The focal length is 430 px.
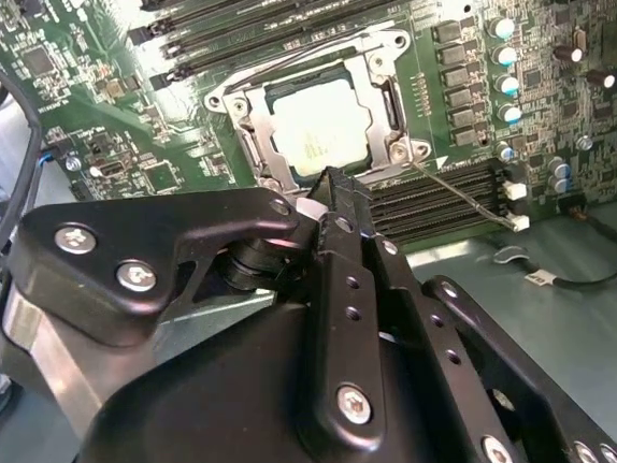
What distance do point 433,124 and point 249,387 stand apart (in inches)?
7.22

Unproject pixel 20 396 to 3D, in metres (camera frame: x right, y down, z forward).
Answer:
(-0.175, 0.101, 0.260)

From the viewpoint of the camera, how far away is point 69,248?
68mm

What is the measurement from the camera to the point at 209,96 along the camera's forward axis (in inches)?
8.22

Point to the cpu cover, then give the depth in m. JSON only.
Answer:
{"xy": [382, 81], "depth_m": 0.202}

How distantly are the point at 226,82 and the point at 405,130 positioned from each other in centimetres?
9.1

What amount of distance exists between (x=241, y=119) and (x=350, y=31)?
0.219ft

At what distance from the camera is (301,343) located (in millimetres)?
79

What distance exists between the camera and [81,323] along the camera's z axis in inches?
2.64

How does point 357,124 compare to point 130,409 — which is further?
point 357,124

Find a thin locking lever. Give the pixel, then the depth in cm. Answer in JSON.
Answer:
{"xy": [473, 201], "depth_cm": 23.5}

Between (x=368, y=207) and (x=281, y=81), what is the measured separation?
0.297ft

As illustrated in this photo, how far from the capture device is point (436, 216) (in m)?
0.241

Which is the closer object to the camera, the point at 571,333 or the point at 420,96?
the point at 571,333

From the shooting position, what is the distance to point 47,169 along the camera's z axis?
0.808 ft

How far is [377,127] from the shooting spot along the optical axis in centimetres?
20.9

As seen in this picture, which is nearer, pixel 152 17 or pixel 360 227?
pixel 360 227

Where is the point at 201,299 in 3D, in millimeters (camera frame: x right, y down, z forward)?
(-24, 15, 98)

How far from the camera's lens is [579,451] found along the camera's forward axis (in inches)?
3.11
